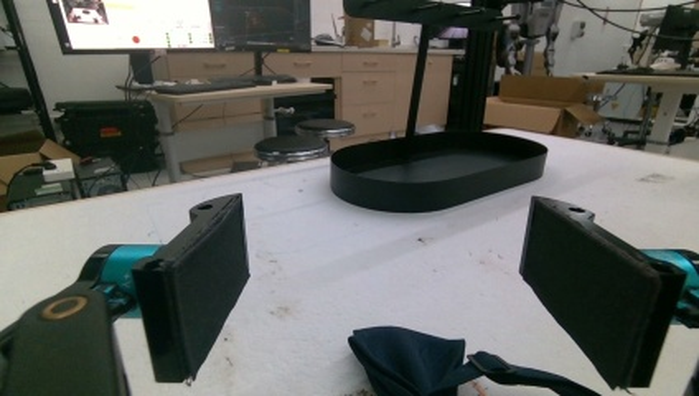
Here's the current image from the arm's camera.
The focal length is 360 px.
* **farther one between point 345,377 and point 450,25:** Point 450,25
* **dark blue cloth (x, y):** 429,365
